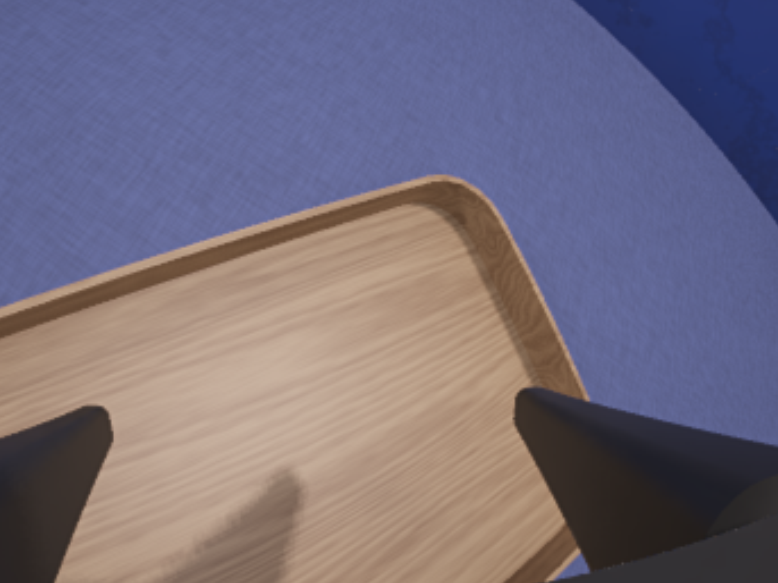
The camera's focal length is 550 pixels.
> My fingers need to get to the surface at (x=105, y=193). Left or right, up or down, forward or back, by how much each?
(A) 7.1 cm to the right, 4.3 cm down and 8.2 cm forward (B) 7.1 cm to the left, 4.3 cm up and 8.2 cm forward (C) 7.1 cm to the left, 4.3 cm down and 8.2 cm forward (D) 7.1 cm to the right, 4.3 cm up and 8.2 cm forward
(B) 7.1 cm to the left, 4.3 cm up and 8.2 cm forward
> Which direction, left or right, aligns the end effector with the tray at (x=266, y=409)?
(A) left (B) right
(A) left
> From the camera's perspective on the wrist, up or down to point at the surface at (x=87, y=53)?
(A) up (B) down
(A) up
> Q: lateral offset of the surface at (x=87, y=53) from the end effector's fingertips.
(A) 9.0 cm to the left (B) 9.0 cm to the right
(A) 9.0 cm to the left
> Next target the surface at (x=214, y=175): what gripper-frame move gets the fingertips there?
(A) 3.5 cm to the left, 4.7 cm up and 10.2 cm forward (B) 3.5 cm to the right, 4.7 cm up and 10.2 cm forward (C) 3.5 cm to the right, 4.7 cm down and 10.2 cm forward (D) 3.5 cm to the left, 4.7 cm down and 10.2 cm forward
(A) 3.5 cm to the left, 4.7 cm up and 10.2 cm forward
